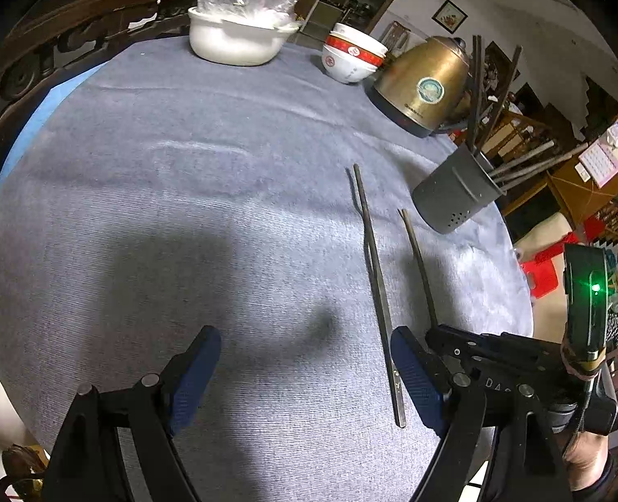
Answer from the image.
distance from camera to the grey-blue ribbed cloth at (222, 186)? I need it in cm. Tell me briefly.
Depth: 18.0 centimeters.
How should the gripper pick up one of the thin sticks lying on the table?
Close the jaws gently across its narrow width near the middle, then lift it straight up.
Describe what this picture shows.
A gripper reaches over a table covered in grey-blue cloth, where two thin sticks lie near a grey holder of chopsticks, a brass-coloured kettle and some white bowls.
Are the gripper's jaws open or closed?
Open
